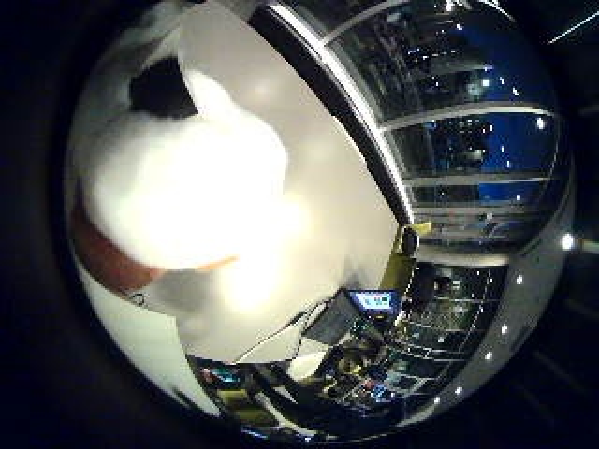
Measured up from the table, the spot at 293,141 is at 0.0 cm.
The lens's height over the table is 32.8 cm.
